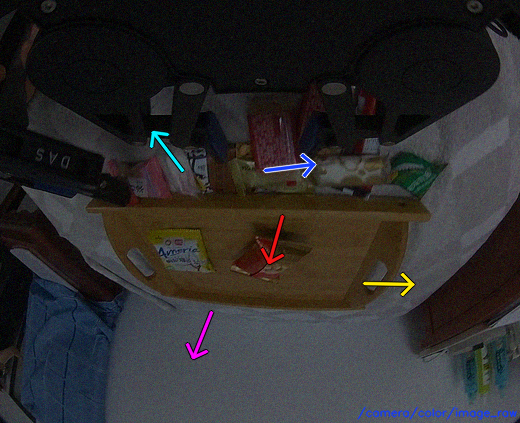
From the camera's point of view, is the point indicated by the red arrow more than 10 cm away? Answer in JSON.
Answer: {"value": true}
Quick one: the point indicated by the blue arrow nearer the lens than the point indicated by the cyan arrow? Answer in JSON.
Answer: {"value": false}
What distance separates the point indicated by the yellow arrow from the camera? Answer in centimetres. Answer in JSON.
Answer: {"value_cm": 37.3}
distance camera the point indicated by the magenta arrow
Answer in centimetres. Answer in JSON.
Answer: {"value_cm": 60.9}
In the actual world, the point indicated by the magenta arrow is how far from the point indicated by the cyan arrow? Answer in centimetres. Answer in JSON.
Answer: {"value_cm": 70.2}
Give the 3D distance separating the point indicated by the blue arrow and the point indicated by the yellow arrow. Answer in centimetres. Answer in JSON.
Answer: {"value_cm": 34.6}
